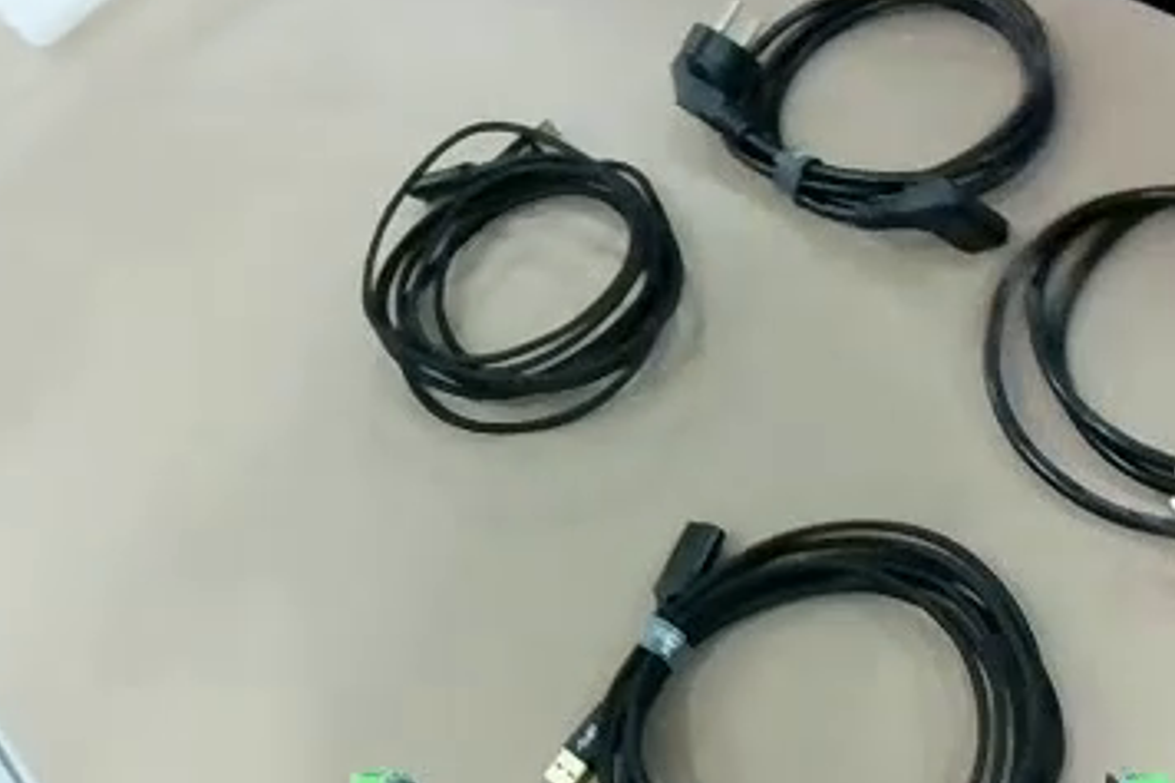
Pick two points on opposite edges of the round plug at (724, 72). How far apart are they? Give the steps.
Real size ≈ 3.9 cm
Endpoints: (673, 90), (754, 62)
Size in pixels = sqrt((754 - 673)^2 + (90 - 62)^2) = 86 px
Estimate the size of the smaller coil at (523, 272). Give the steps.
Real size ≈ 13.1 cm
Endpoints: (450, 420), (582, 154)
Size in pixels = sqrt((582 - 450)^2 + (420 - 154)^2) = 297 px
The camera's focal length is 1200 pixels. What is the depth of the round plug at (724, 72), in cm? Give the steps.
Depth = focal length * real size / size in pixels = 1200 * 3.9 / 86 = 54.4 cm
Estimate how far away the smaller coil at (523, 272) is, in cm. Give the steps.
Depth = focal length * real size / size in pixels = 1200 * 13.1 / 297 = 52.9 cm
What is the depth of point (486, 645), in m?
0.445
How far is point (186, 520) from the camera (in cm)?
50.4
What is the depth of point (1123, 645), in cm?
39.4
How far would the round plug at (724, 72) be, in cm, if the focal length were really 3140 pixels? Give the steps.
Depth = focal length * real size / size in pixels = 3140 * 3.9 / 86 = 142.4 cm
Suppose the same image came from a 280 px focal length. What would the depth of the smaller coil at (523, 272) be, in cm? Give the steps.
Depth = focal length * real size / size in pixels = 280 * 13.1 / 297 = 12.4 cm
